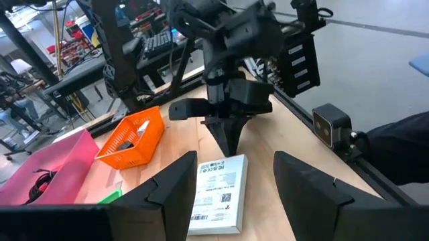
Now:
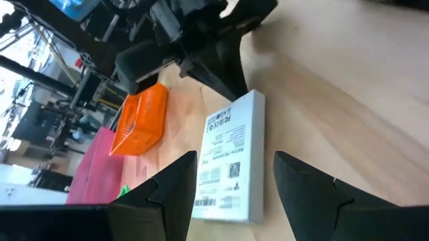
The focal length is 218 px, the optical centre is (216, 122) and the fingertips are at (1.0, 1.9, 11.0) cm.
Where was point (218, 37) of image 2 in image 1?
[237, 115]
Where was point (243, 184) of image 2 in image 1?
[233, 206]
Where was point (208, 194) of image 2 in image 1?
[200, 212]
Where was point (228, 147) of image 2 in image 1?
[221, 184]
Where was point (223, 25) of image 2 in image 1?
[241, 108]
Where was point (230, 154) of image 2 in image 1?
[222, 188]
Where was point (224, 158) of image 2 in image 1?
[217, 191]
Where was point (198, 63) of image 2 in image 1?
[220, 124]
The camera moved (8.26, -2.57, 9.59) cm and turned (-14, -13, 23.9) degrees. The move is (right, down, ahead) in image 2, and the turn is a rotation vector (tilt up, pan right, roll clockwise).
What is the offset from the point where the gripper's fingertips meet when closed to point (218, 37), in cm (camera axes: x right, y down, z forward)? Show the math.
Same point in image 1: (237, 115)
Lens distortion: small
Corrected for the turn = (237, 115) rotated by (14, 13, -23.9) degrees = (273, 40)
Shift in x = 273 - 218 = 55 px
Pixels from centre = 273 - 216 = 57 px
Depth = (focal length * move right - pixels from centre * move ahead) / shift = (218 * 8.26 - 57 * 9.59) / 55 = (1800.68 - 546.63) / 55 = 1254.05 / 55 = 22.8 cm
Right of the camera = (x - centre x) * depth / focal length = (218 - 216) * 22.8 / 218 = 0.2 cm
Down from the camera = (y - centre y) * depth / focal length = (37 - 122) * 22.8 / 218 = -8.9 cm
Offset = (right, down, depth) - fingertips = (0.2, -8.9, 22.8) - (1.0, 1.9, 11.0) = (-0.8, -10.8, 11.8) cm
Would the fingertips close on that exact spot? no
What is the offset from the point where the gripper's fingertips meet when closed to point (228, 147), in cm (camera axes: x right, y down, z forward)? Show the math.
Same point in image 1: (221, 184)
Lens distortion: small
Corrected for the turn = (221, 184) rotated by (14, 13, -23.9) degrees = (284, 114)
Shift in x = 284 - 228 = 56 px
Pixels from centre = 284 - 216 = 68 px
Depth = (focal length * move right - pixels from centre * move ahead) / shift = (218 * 8.26 - 68 * 9.59) / 56 = (1800.68 - 652.12) / 56 = 1148.56 / 56 = 20.5 cm
Right of the camera = (x - centre x) * depth / focal length = (228 - 216) * 20.5 / 218 = 1.1 cm
Down from the camera = (y - centre y) * depth / focal length = (147 - 122) * 20.5 / 218 = 2.4 cm
Offset = (right, down, depth) - fingertips = (1.1, 2.4, 20.5) - (1.0, 1.9, 11.0) = (0.1, 0.5, 9.5) cm
Would the fingertips close on that exact spot? no
